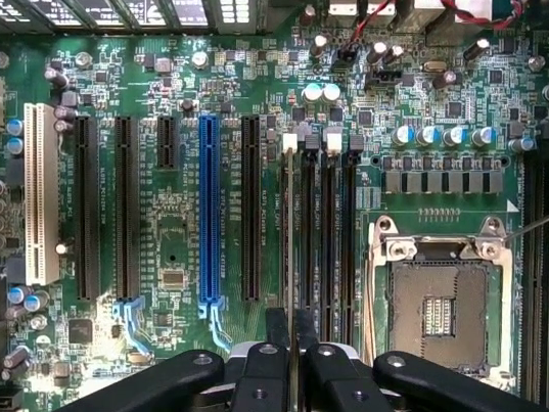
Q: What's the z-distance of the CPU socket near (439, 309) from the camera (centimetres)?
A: About 20.8 cm
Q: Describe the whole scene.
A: A green computer motherboard fills the view, with long white, black and blue slots on the left and a processor socket on the right. Small capacitors and chips are scattered around the board. Black gripper fingers reach in from the bottom edge.
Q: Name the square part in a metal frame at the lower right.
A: A CPU socket
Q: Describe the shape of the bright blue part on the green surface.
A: It is a long, narrow, straight strip.
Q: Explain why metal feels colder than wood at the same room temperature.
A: Metal conducts heat away from your skin faster than wood does.
